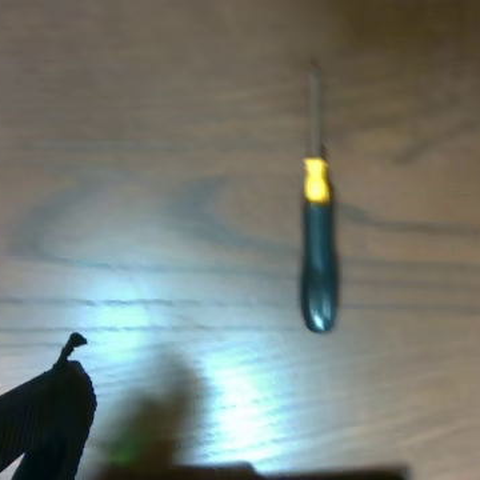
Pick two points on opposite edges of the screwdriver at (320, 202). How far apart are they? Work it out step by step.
Actual size ≈ 14.7 cm
Endpoints: (320, 70), (320, 332)
Size in the image = 332 - 70 = 262 px
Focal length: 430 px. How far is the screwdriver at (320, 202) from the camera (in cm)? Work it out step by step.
Depth = focal length × actual size / size in the image = 430 × 14.7 / 262 = 24.1 cm
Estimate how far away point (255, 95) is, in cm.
23.9
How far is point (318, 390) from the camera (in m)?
0.28
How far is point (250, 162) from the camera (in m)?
0.25
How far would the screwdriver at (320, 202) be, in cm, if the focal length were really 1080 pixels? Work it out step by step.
Depth = focal length × actual size / size in the image = 1080 × 14.7 / 262 = 60.6 cm
